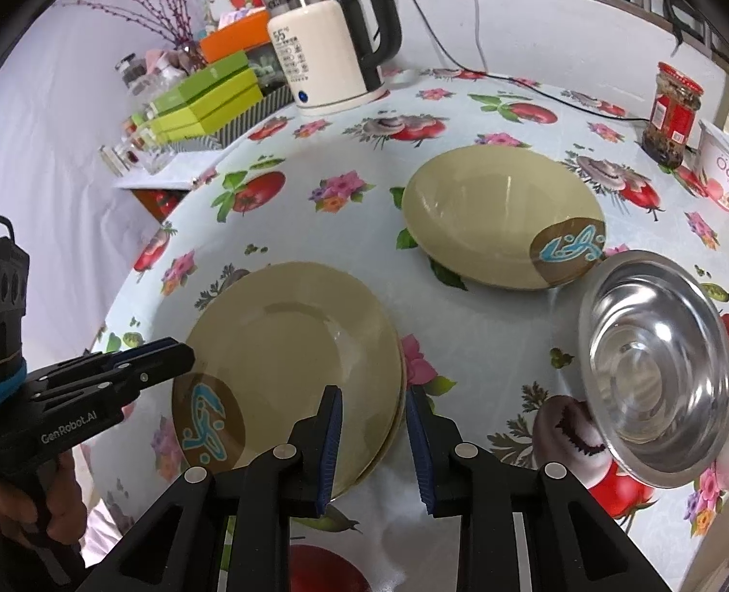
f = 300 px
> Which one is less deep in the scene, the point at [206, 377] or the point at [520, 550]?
the point at [520, 550]
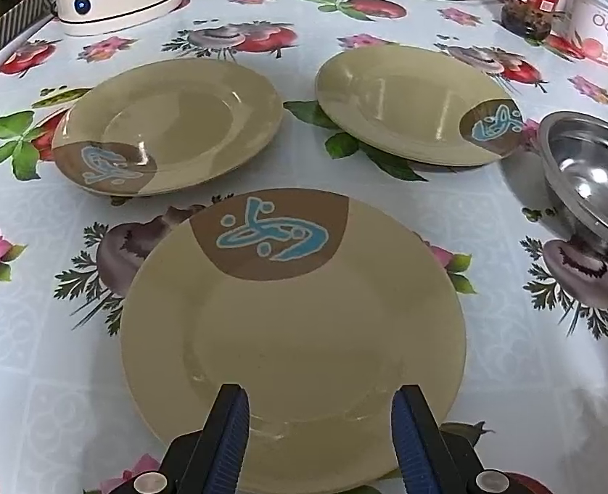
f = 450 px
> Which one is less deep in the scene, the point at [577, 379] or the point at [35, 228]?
the point at [577, 379]
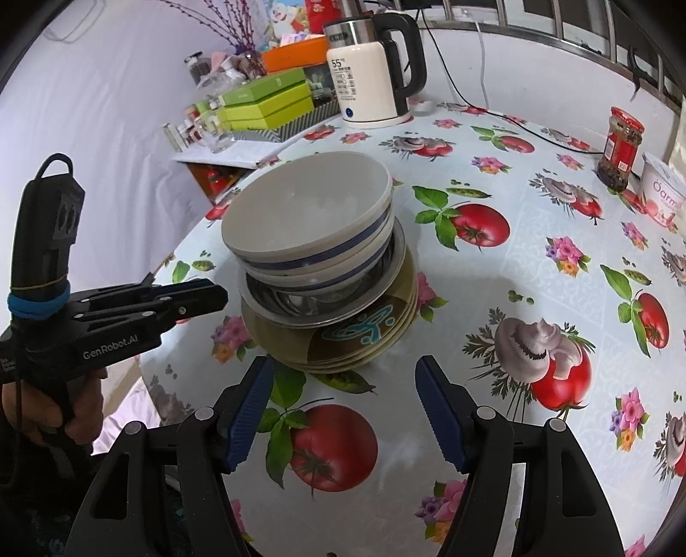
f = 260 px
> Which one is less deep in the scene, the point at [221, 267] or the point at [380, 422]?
the point at [380, 422]
